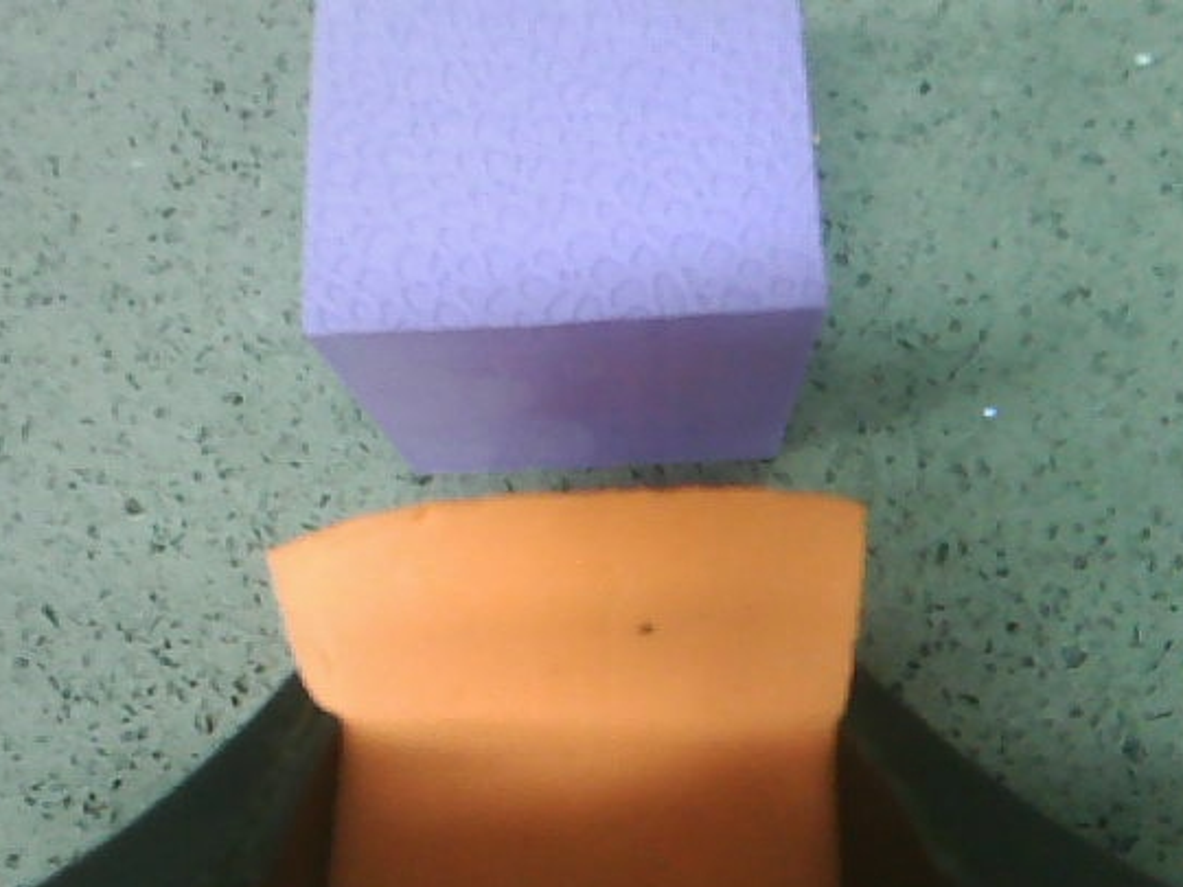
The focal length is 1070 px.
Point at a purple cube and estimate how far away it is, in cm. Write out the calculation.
Position in the image: (564, 257)
Opposite edges: (305, 235), (818, 235)
Span in the image = 818 - 305 = 513 px
True span: about 5.9 cm
Distance = focal length * true span / span in the image = 1070 * 5.9 / 513 = 12.3 cm
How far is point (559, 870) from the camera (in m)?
0.096
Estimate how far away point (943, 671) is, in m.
0.164
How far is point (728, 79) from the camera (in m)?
0.127
